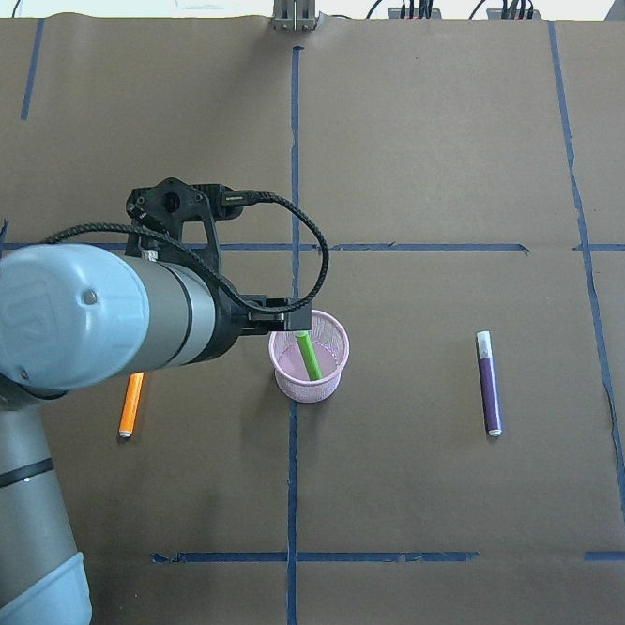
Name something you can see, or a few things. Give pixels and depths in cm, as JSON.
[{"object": "aluminium frame post", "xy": [294, 8], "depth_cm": 99.2}, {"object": "purple highlighter pen", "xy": [490, 389], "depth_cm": 81.7}]
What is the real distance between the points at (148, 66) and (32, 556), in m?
0.829
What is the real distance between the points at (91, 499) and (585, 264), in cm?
70.5
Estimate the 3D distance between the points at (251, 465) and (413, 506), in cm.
19.9
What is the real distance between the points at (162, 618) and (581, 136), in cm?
86.1
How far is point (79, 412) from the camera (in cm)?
81.5
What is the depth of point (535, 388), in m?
0.827
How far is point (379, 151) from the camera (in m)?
0.951
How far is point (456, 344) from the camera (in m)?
0.851
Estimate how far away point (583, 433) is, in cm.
81.1
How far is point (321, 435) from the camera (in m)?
0.806
